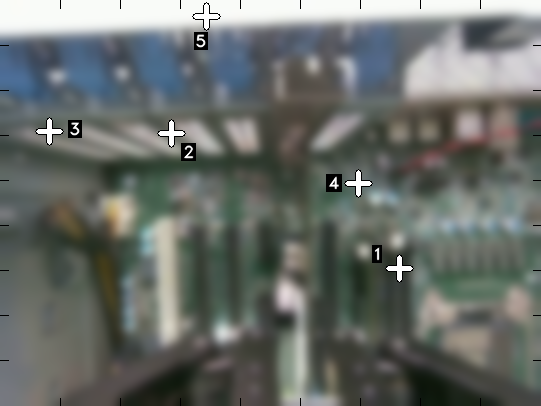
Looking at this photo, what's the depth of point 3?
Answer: 4.7 in
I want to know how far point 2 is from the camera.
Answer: 5.4 in
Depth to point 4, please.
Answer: 8.5 in
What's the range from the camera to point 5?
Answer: 2.5 in
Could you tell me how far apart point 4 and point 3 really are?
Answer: 6.6 in
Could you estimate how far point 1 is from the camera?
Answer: 8.4 in
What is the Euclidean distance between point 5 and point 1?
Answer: 7.6 in
